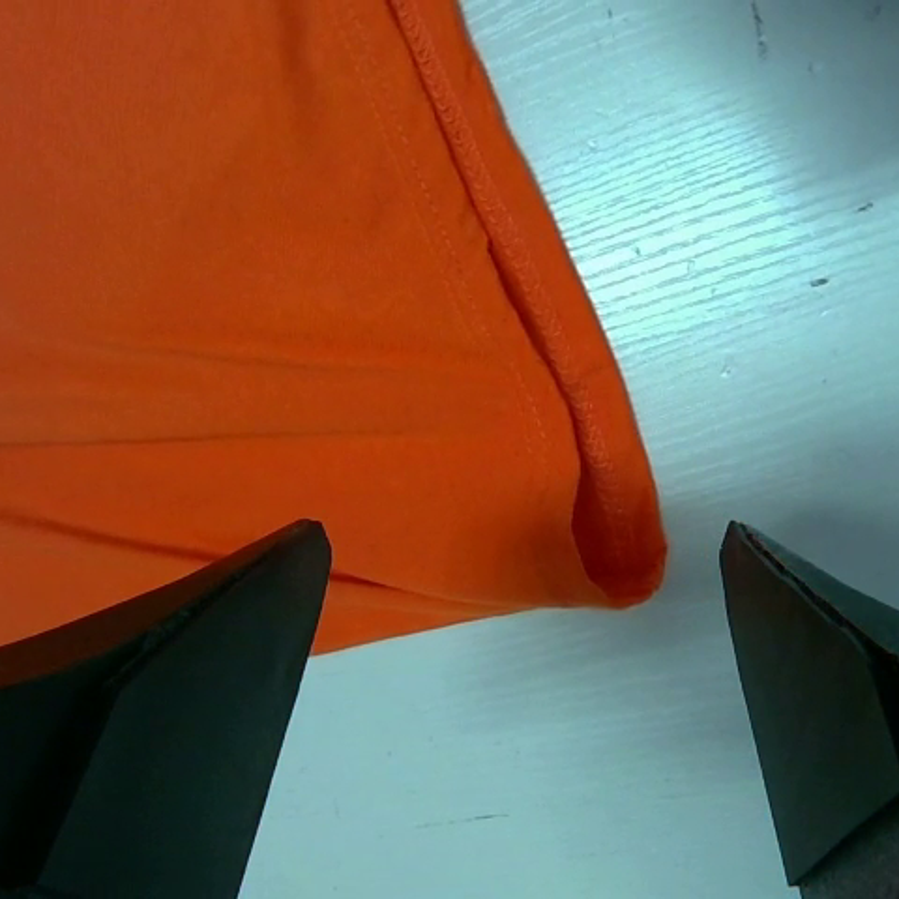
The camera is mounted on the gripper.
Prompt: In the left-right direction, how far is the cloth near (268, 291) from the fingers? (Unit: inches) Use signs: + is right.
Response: -4

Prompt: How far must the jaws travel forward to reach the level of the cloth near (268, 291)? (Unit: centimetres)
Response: 12

